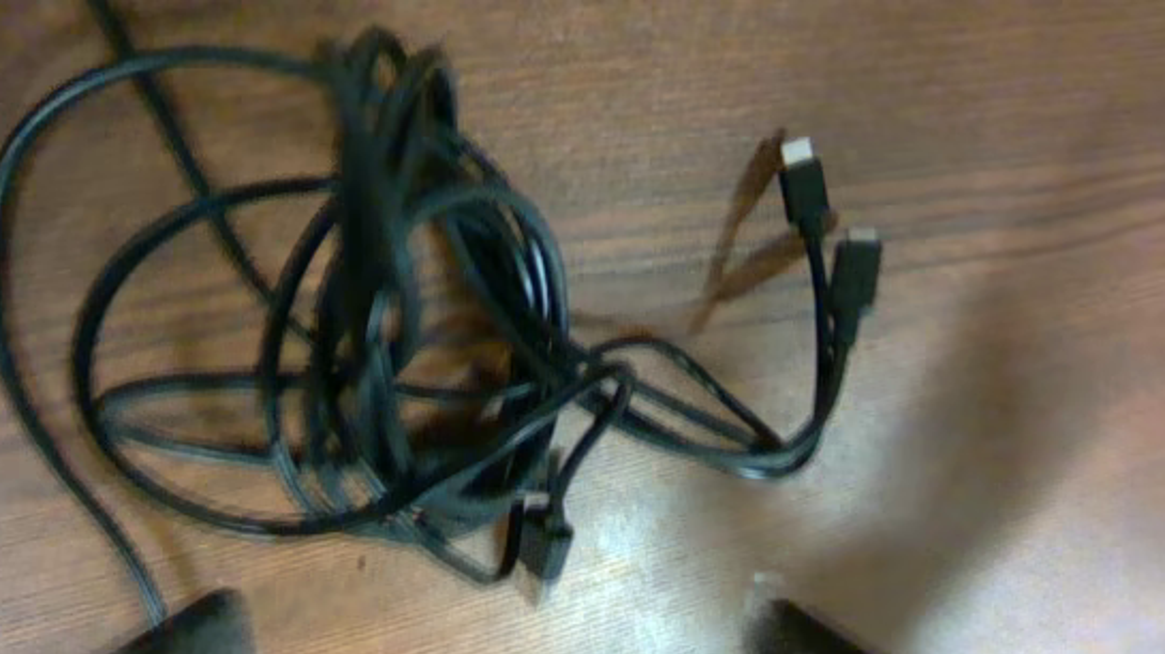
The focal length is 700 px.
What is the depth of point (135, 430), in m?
0.153
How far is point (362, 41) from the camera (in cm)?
14.8
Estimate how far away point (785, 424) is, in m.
0.212
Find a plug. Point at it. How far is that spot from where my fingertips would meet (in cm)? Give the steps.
Where the fingertips would meet: at (510, 632), depth ≈ 9.5 cm
Plug: at (860, 248), depth ≈ 19.5 cm
Forward = object depth - fingertip depth = 19.5 - 9.5 = 10.0 cm
Right of the fingertips ≈ 9.8 cm
Down from the fingertips ≈ -7.2 cm
Straight-line distance = √(forward² + right² + down²) = √(10.0² + 9.8² + (-7.2)²) = 15.7 cm
